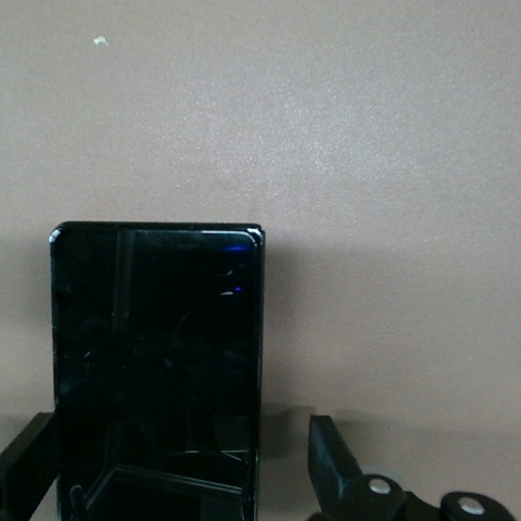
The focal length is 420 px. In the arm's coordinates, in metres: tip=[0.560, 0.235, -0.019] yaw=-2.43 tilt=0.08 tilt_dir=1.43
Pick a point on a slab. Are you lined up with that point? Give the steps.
Slab: pixel (154, 325)
Going straight down, the gripper lands at: (186, 424)
Offset right in the picture ≈ -0.006 m
Offset up in the picture ≈ 0.047 m
Picture right, in the arm's axes = (cos(yaw), sin(yaw)) = (cos(-2.43), sin(-2.43)) = (-0.757, -0.653)
Picture up, in the arm's axes = (-sin(yaw), cos(yaw)) = (0.653, -0.757)
Move = offset right × picture right + offset up × picture up = -0.006 × (-0.757, -0.653) + 0.047 × (0.653, -0.757) = (0.035, -0.032) m
Goal = tip + move = (0.560, 0.235) + (0.035, -0.032) = (0.595, 0.203) m
Distance to move = √(0.035² + (-0.032)²) = 0.047 m
Lined up (within 0.02 m)? 0.047 ≥ 0.02, so no
